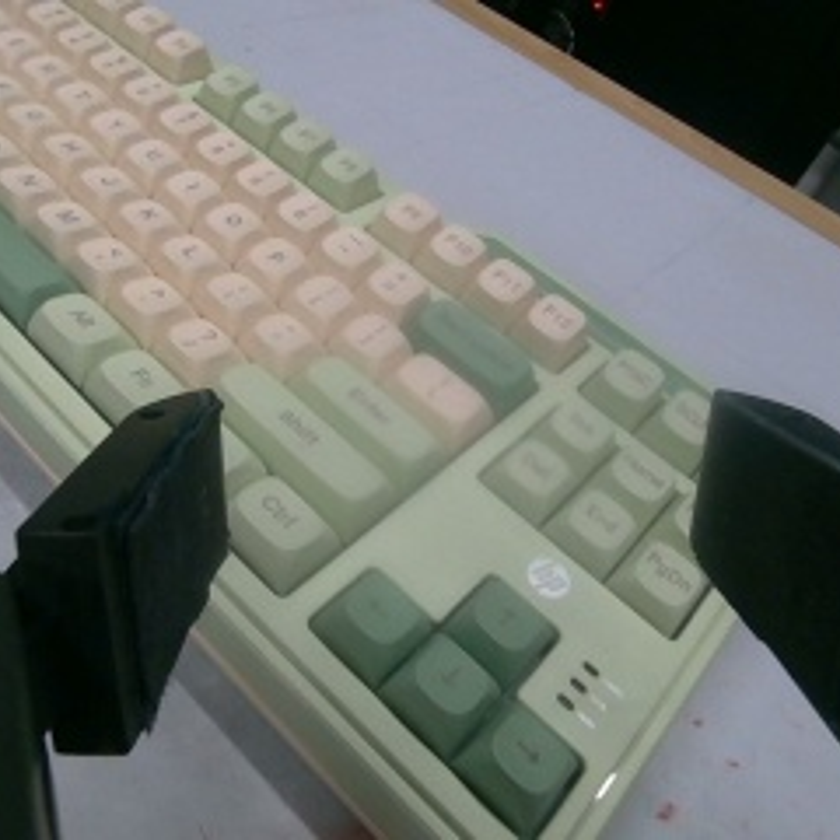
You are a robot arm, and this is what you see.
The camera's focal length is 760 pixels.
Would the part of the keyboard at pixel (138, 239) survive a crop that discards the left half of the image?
no
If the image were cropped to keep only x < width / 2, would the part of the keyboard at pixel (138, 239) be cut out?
no
